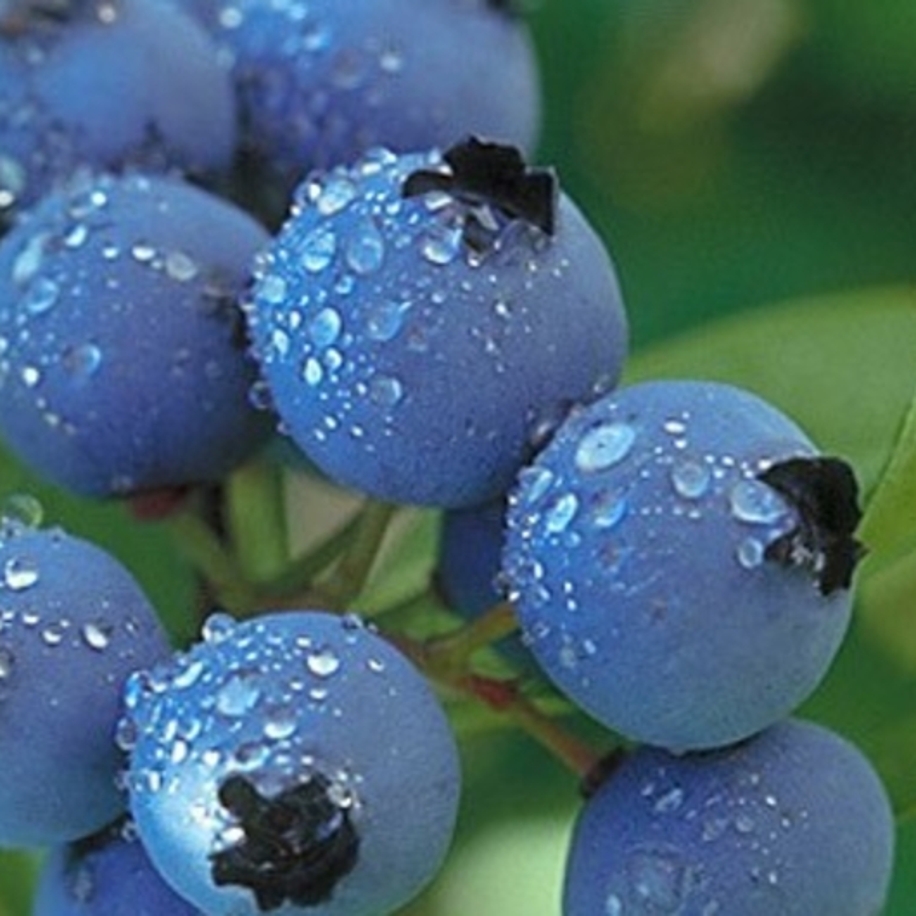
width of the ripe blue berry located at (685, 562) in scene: 13 millimetres.
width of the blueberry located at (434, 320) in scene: 14 millimetres.
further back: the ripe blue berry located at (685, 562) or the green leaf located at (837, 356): The green leaf.
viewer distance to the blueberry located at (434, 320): 170 millimetres.
